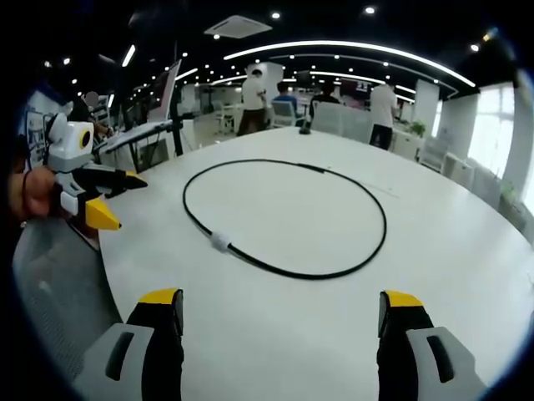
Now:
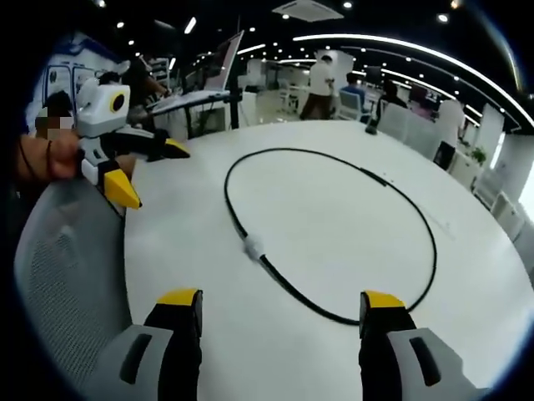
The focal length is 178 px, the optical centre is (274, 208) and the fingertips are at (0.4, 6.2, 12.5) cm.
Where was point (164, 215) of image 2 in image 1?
[137, 237]
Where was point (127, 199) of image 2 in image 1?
[108, 221]
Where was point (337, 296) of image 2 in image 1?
[301, 261]
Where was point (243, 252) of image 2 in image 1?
[212, 247]
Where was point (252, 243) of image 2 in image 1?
[217, 236]
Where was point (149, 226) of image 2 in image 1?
[125, 250]
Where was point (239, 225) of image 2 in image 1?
[204, 228]
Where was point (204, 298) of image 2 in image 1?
[184, 297]
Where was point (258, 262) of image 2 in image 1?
[227, 251]
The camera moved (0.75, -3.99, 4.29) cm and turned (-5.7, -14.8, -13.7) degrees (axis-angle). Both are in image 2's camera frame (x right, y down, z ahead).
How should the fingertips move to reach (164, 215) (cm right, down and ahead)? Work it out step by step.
Same point in image 1: (137, 237)
Lens distortion: too large to triangulate
Estimated depth ≈ 26.2 cm
Right of the camera ≈ -18.9 cm
Down from the camera ≈ 1.1 cm
From the fingertips = (right, down, depth) − fingertips = (-18.9, 1.1, 26.2) − (0.4, 6.2, 12.5) = (-19.3, -5.1, 13.7) cm
Between the fingers? no
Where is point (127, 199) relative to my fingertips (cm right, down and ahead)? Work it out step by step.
Same point in image 1: (108, 221)
Lens distortion: too large to triangulate
Estimated depth ≈ 14.5 cm
Right of the camera ≈ -16.3 cm
Down from the camera ≈ -1.0 cm
From the fingertips = (right, down, depth) − fingertips = (-16.3, -1.0, 14.5) − (0.4, 6.2, 12.5) = (-16.7, -7.2, 2.0) cm
Between the fingers? no
